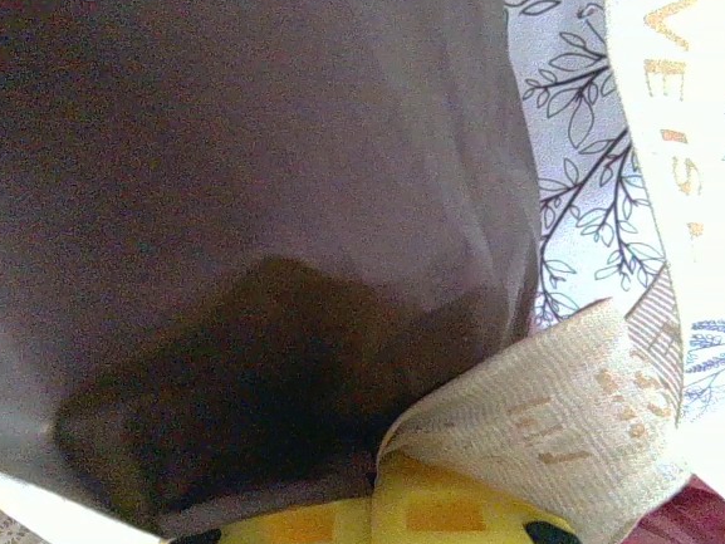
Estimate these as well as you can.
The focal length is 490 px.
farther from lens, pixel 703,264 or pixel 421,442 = pixel 703,264
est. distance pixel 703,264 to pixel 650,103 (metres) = 0.037
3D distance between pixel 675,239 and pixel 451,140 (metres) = 0.052
